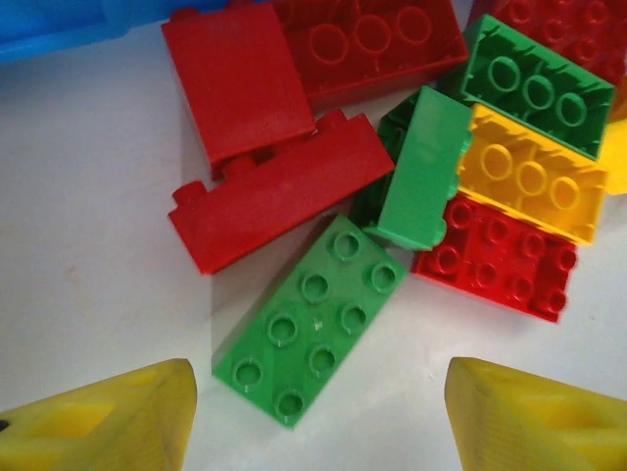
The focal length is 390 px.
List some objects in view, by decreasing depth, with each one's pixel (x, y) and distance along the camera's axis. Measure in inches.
yellow toy brick: [513, 169]; 5.5 in
green toy brick: [507, 72]; 5.5 in
red toy brick: [485, 252]; 5.4 in
red toy brick: [344, 52]; 4.8 in
green toy brick: [427, 134]; 4.7 in
green toy brick: [300, 338]; 4.7 in
red toy brick: [240, 80]; 4.1 in
red toy brick: [218, 227]; 4.0 in

